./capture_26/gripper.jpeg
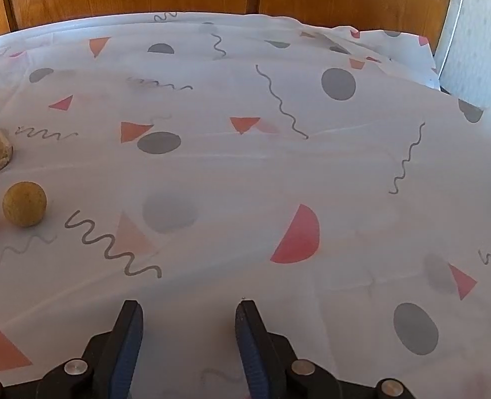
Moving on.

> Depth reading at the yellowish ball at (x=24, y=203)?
0.128 metres
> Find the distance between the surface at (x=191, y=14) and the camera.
0.393 metres
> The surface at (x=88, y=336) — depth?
0.103 metres
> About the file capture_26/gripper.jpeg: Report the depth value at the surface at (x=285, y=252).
0.150 metres
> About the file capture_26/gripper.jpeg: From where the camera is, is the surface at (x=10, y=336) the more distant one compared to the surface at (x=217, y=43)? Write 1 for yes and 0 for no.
0
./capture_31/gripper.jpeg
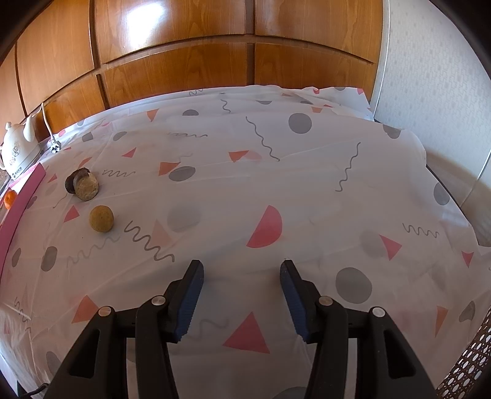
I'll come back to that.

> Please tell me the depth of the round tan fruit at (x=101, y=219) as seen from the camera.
0.132 metres
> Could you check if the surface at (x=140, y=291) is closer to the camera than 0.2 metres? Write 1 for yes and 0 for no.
1
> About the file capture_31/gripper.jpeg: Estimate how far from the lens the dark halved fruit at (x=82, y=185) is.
0.157 metres
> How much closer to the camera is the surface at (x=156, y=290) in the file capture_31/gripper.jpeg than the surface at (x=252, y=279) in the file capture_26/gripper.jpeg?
0.027 metres
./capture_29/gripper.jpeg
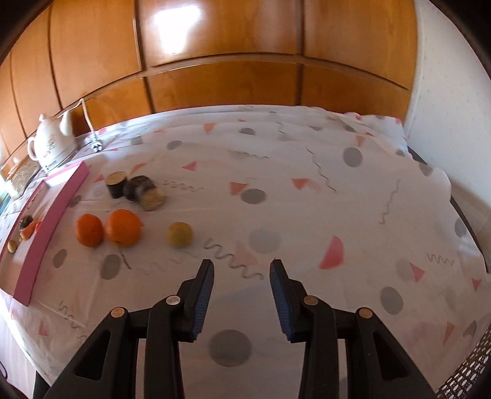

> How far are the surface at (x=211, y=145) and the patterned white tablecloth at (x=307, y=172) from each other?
0.169 metres
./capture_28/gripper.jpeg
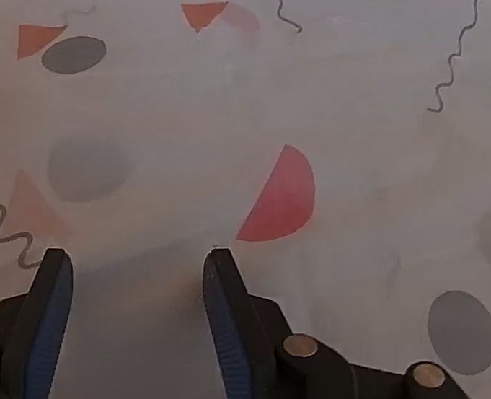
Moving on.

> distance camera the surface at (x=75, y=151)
0.152 metres
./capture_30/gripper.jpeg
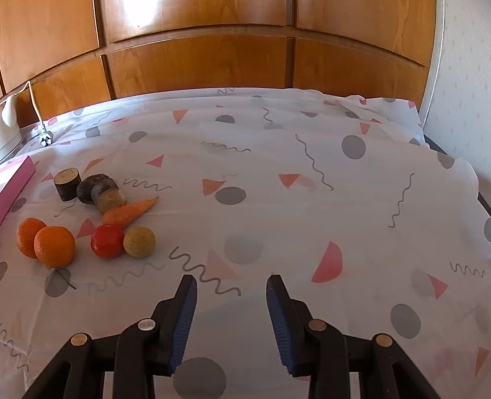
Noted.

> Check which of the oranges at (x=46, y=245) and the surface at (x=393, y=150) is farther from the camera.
the surface at (x=393, y=150)
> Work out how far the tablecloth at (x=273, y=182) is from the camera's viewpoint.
0.243 metres
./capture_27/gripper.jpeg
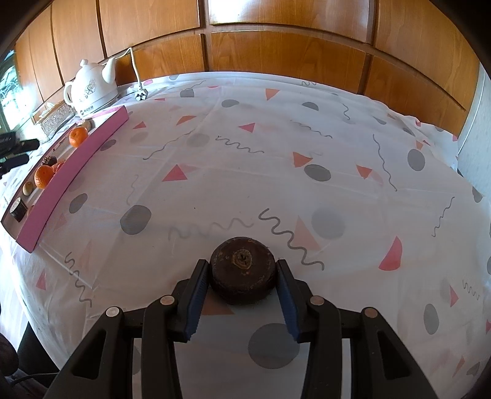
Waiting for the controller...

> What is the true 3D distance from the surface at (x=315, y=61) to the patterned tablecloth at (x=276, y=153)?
0.314 metres
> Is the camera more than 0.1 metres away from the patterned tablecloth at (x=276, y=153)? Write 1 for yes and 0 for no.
1
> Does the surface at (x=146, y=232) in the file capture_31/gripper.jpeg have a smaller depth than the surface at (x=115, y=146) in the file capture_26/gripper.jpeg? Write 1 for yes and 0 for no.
1
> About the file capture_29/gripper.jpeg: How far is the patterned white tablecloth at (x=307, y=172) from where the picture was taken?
0.254 metres
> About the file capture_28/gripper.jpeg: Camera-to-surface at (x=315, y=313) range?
0.130 metres
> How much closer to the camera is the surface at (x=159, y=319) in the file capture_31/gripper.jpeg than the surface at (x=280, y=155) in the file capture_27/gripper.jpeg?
0.137 metres
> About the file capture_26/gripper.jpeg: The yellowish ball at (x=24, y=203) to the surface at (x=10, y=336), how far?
0.069 metres
